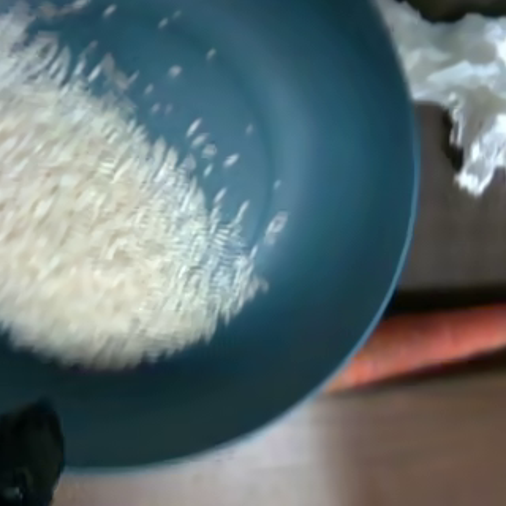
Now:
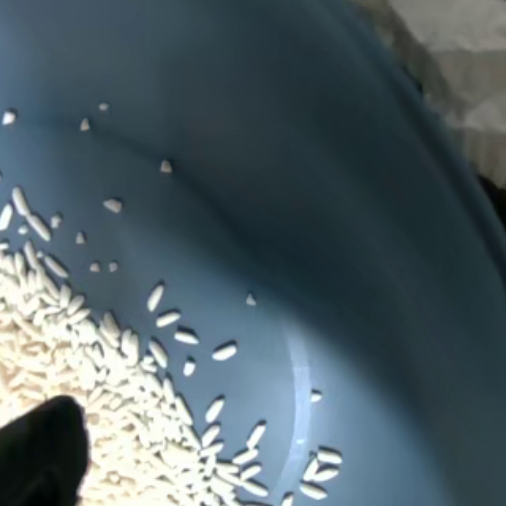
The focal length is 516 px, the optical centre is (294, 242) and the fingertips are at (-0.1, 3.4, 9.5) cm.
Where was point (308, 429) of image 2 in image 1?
[273, 204]
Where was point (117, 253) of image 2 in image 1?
[174, 99]
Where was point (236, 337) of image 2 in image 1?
[239, 150]
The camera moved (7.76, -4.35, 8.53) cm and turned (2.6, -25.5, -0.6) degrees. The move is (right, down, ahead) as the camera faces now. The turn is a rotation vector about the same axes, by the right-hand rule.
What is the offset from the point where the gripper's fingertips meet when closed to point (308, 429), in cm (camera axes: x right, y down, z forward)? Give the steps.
Match in image 1: (273, 204)
Lens distortion: small
Without the rotation = (273, 204) rotated by (-2.6, 25.5, 0.6) degrees = (515, 227)
Parallax in x = 515 - 308 = 207 px
Pixels from centre = 515 - 294 = 221 px
Depth = (focal length * move right - pixels from centre * move ahead) / parallax = (516 * 7.76 - 221 * 8.53) / 207 = (4004.16 - 1885.13) / 207 = 2119.03 / 207 = 10.2 cm
Right of the camera = (x - centre x) * depth / focal length = (308 - 294) * 10.2 / 516 = 0.3 cm
Down from the camera = (y - centre y) * depth / focal length = (429 - 242) * 10.2 / 516 = 3.7 cm
From the fingertips = (right, down, depth) - fingertips = (0.3, 3.7, 10.2) - (-0.1, 3.4, 9.5) = (0.4, 0.3, 0.7) cm
Between the fingers? yes
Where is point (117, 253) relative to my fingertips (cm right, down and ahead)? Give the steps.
Match in image 1: (174, 99)
Lens distortion: small
Without the rotation = (174, 99) rotated by (-2.6, 25.5, 0.6) degrees = (409, 125)
Parallax in x = 409 - 117 = 292 px
Pixels from centre = 409 - 294 = 115 px
Depth = (focal length * move right - pixels from centre * move ahead) / parallax = (516 * 7.76 - 115 * 8.53) / 292 = (4004.16 - 980.95) / 292 = 3023.21 / 292 = 10.4 cm
Right of the camera = (x - centre x) * depth / focal length = (117 - 294) * 10.4 / 516 = -3.6 cm
Down from the camera = (y - centre y) * depth / focal length = (253 - 242) * 10.4 / 516 = 0.2 cm
From the fingertips = (right, down, depth) - fingertips = (-3.6, 0.2, 10.4) - (-0.1, 3.4, 9.5) = (-3.5, -3.2, 0.9) cm
Between the fingers? no
